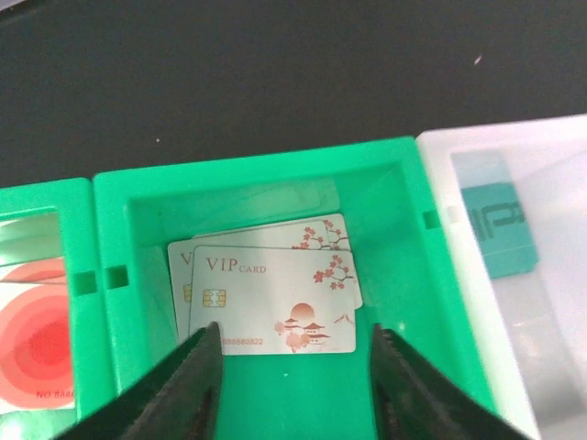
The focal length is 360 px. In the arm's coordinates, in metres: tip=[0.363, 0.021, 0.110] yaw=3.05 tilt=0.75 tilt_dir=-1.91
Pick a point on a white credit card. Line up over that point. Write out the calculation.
White credit card: pixel (271, 300)
Spot straight below the gripper: (257, 336)
Offset right in the image: about 0.006 m
Offset up in the image: about 0.018 m
Image right, in the arm's axes = (cos(yaw), sin(yaw)) = (cos(3.05), sin(3.05)) = (-0.996, 0.091)
Image up, in the arm's axes = (-sin(yaw), cos(yaw)) = (-0.091, -0.996)
Move = offset right * image right + offset up * image up = 0.006 * (-0.996, 0.091) + 0.018 * (-0.091, -0.996) = (-0.008, -0.017) m
Goal = tip + move = (0.363, 0.021) + (-0.008, -0.017) = (0.355, 0.004) m
Length of the move = sqrt((-0.008)^2 + (-0.017)^2) = 0.019 m
Lined up before the move (within 0.02 m)? 0.019 < 0.02, so yes
